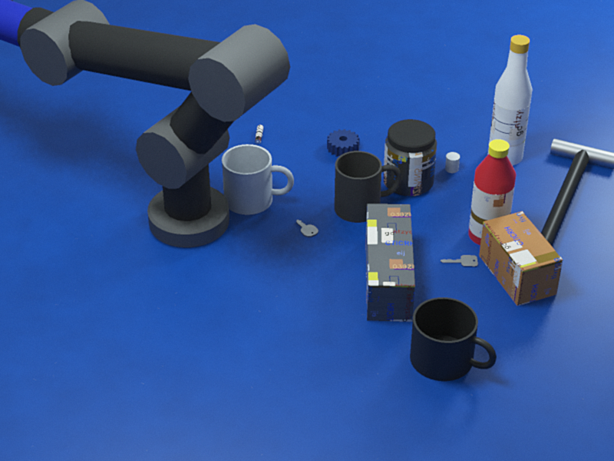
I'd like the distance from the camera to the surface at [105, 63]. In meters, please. 1.85 meters
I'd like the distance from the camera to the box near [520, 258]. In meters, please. 1.82 meters
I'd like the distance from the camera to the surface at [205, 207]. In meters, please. 1.95 meters
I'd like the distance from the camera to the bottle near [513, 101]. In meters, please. 2.03 meters
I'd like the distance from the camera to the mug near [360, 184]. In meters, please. 1.95 meters
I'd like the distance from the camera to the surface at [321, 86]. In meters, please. 2.30 meters
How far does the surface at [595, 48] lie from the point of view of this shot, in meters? 2.40 meters
